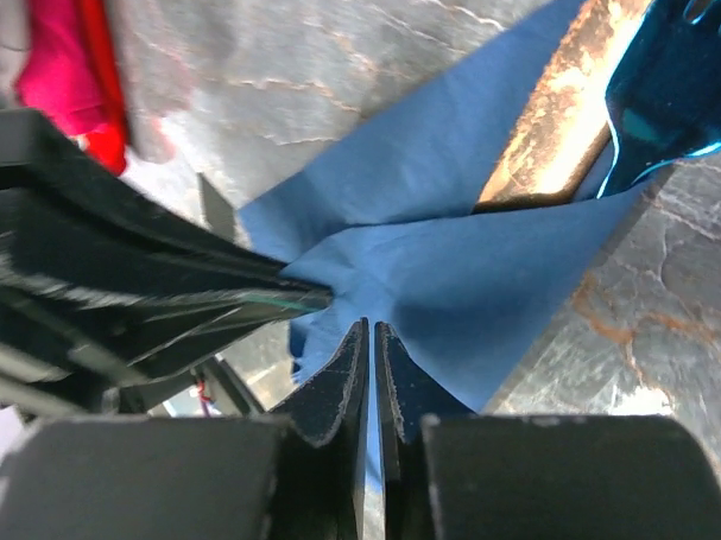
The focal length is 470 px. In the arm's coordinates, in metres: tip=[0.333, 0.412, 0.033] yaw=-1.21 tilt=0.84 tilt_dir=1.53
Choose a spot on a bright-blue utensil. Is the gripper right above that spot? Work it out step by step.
Bright-blue utensil: at (682, 97)
Where the gripper would land: (413, 306)
Error right in the picture ≈ 0.060 m
Error up in the picture ≈ 0.079 m
Picture right, in the arm's axes = (cos(yaw), sin(yaw)) = (cos(-1.21), sin(-1.21)) = (0.353, -0.936)
Picture up, in the arm's axes = (-sin(yaw), cos(yaw)) = (0.936, 0.353)
Move = error right × picture right + error up × picture up = 0.060 × (0.353, -0.936) + 0.079 × (0.936, 0.353) = (0.095, -0.028) m
Goal = tip + move = (0.333, 0.412) + (0.095, -0.028) = (0.428, 0.384) m
Distance to move = √(0.095² + (-0.028)²) = 0.099 m
Lined up (within 0.02 m)? 0.099 ≥ 0.02, so no
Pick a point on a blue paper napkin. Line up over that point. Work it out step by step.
Blue paper napkin: at (373, 222)
Where the gripper would land: (413, 306)
Error right in the picture ≈ -0.021 m
Error up in the picture ≈ 0.024 m
Picture right, in the arm's axes = (cos(yaw), sin(yaw)) = (cos(-1.21), sin(-1.21)) = (0.353, -0.936)
Picture up, in the arm's axes = (-sin(yaw), cos(yaw)) = (0.936, 0.353)
Move = error right × picture right + error up × picture up = -0.021 × (0.353, -0.936) + 0.024 × (0.936, 0.353) = (0.015, 0.028) m
Goal = tip + move = (0.333, 0.412) + (0.015, 0.028) = (0.348, 0.440) m
Distance to move = √(0.015² + 0.028²) = 0.032 m
Lined up already (within 0.02 m)? 0.032 ≥ 0.02, so no
